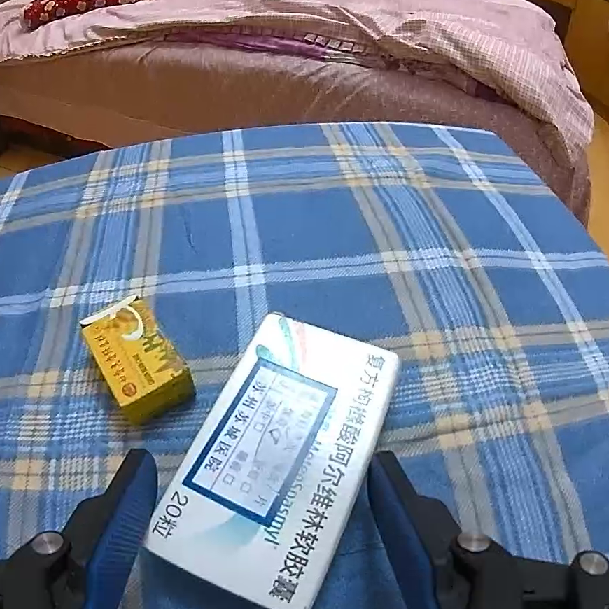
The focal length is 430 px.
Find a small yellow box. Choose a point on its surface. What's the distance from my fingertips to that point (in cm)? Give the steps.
Where the fingertips would meet: at (266, 459), depth: about 13.1 cm
Small yellow box: at (150, 379), depth: about 13.8 cm
Ahead = object depth - fingertip depth = 13.8 - 13.1 = 0.7 cm
Right of the fingertips: about -3.8 cm
Down from the fingertips: about -2.4 cm
Total distance = sqrt(ahead^2 + right^2 + down^2) = sqrt(0.7^2 + (-3.8)^2 + (-2.4)^2) = 4.5 cm
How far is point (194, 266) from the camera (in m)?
0.191
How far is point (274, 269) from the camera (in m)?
0.188
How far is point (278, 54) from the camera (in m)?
0.681
